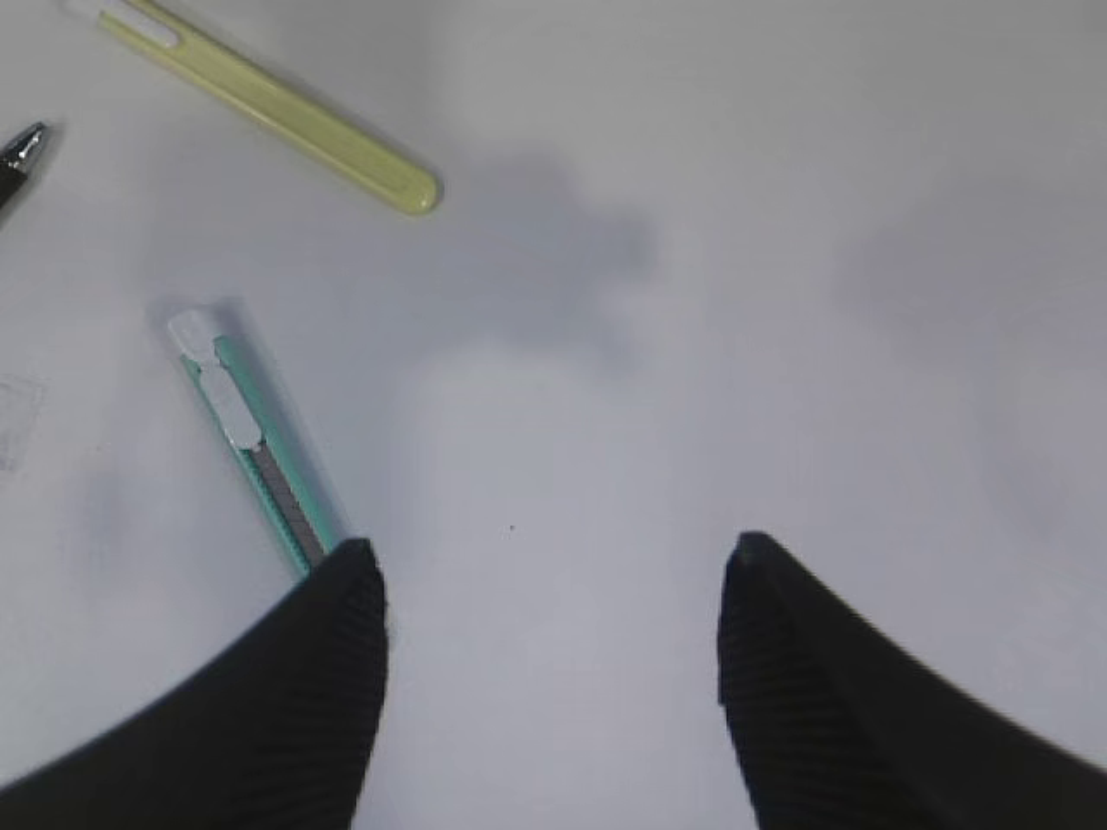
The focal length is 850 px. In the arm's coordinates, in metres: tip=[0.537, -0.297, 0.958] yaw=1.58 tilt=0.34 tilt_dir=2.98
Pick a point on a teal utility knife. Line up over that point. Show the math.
Teal utility knife: at (256, 460)
Spot straight below the gripper: (509, 410)
Offset right in the picture ~ -0.082 m
Offset up in the picture ~ -0.013 m
Picture right, in the arm's axes = (cos(yaw), sin(yaw)) = (cos(1.58), sin(1.58)) = (-0.009, 1.000)
Picture up, in the arm's axes = (-sin(yaw), cos(yaw)) = (-1.000, -0.009)
Move = offset right * picture right + offset up * picture up = -0.082 * (-0.009, 1.000) + (-0.013) * (-1.000, -0.009) = (0.014, -0.082) m
New position = tip + move = (0.537, -0.297) + (0.014, -0.082) = (0.551, -0.379) m
Distance to move = sqrt(0.014**2 + (-0.082)**2) = 0.083 m
Lined up before moving (within 0.02 m)? 0.083 >= 0.02, so no
